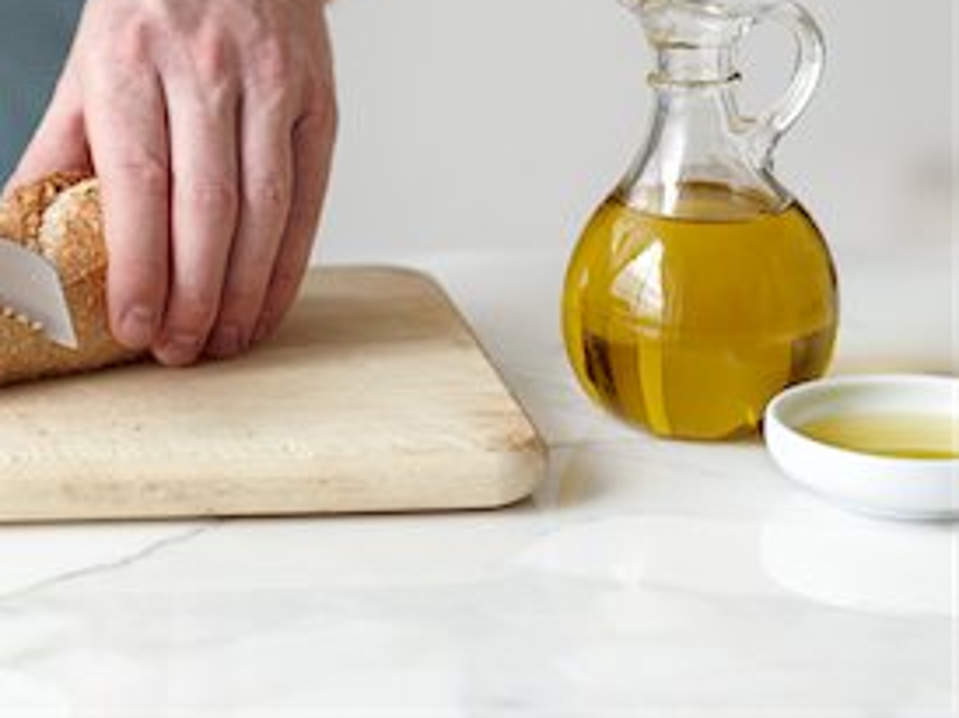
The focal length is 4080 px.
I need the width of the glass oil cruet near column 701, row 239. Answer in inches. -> 3.5 inches.
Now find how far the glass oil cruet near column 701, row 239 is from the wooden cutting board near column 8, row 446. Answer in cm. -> 26.1 centimeters.
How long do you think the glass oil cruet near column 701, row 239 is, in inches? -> 6.2 inches.
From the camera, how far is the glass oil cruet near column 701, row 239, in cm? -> 147.3 centimeters.
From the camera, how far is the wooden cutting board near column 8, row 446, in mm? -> 1468 millimeters.
